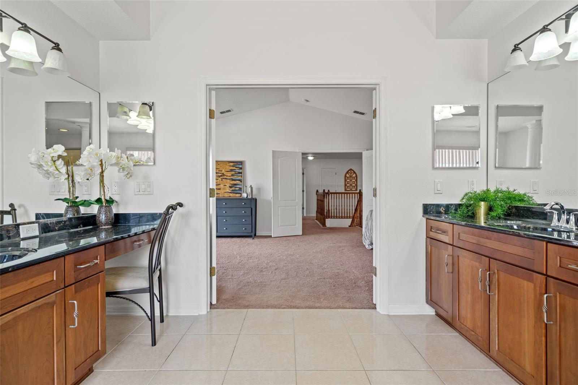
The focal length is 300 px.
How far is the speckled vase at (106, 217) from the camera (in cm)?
242.4
